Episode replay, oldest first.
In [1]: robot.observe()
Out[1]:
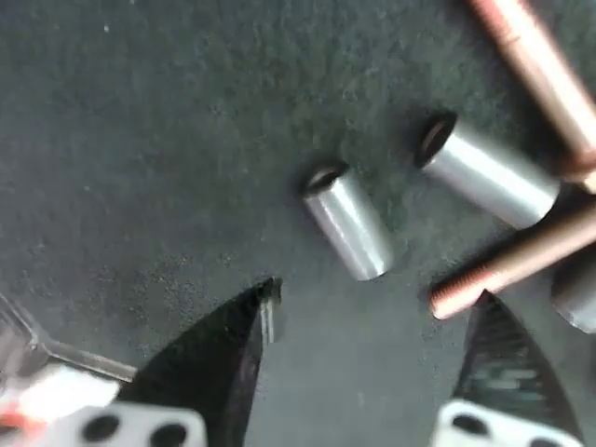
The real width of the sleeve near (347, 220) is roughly 1.8 centimetres.
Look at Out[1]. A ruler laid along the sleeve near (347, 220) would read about 4.2 centimetres.
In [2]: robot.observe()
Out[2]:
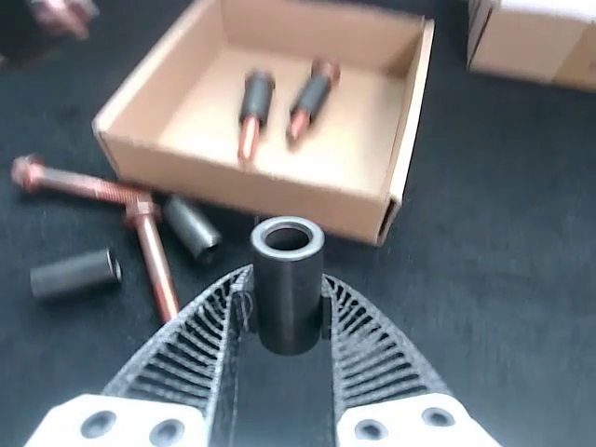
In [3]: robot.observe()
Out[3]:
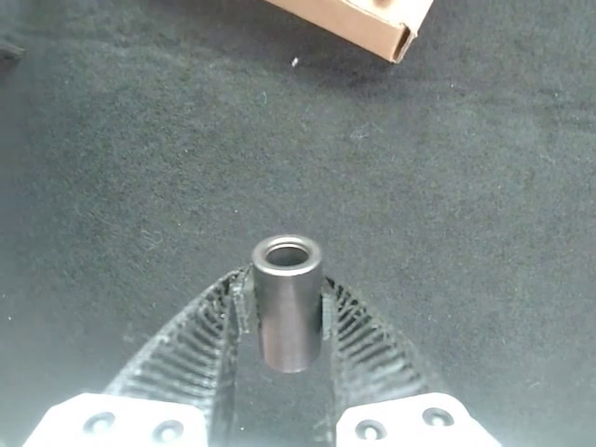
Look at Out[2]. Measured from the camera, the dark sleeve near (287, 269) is 10.6 centimetres away.
